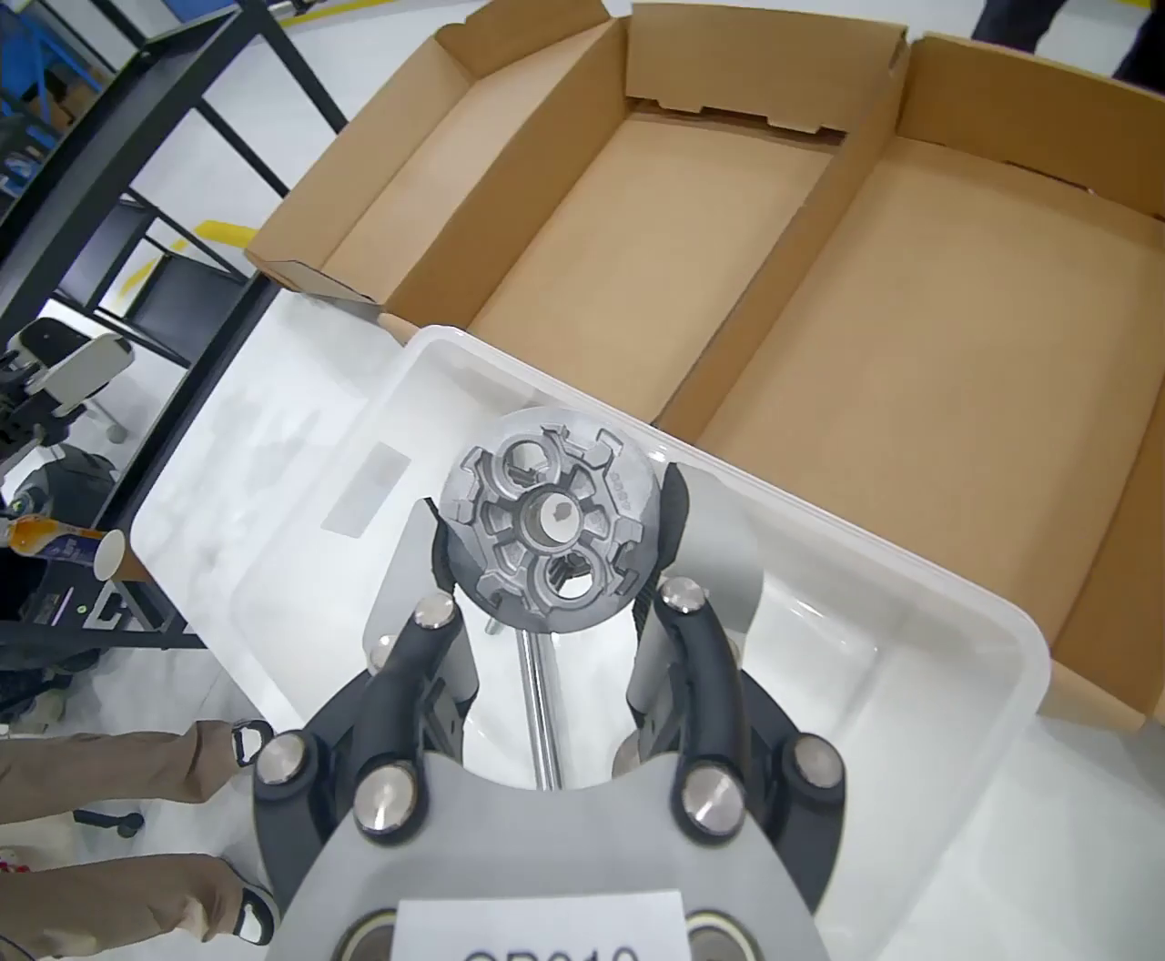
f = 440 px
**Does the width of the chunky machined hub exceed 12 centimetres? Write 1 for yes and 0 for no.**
0

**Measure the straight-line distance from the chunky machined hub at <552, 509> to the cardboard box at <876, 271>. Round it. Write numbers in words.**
Twenty-nine centimetres.

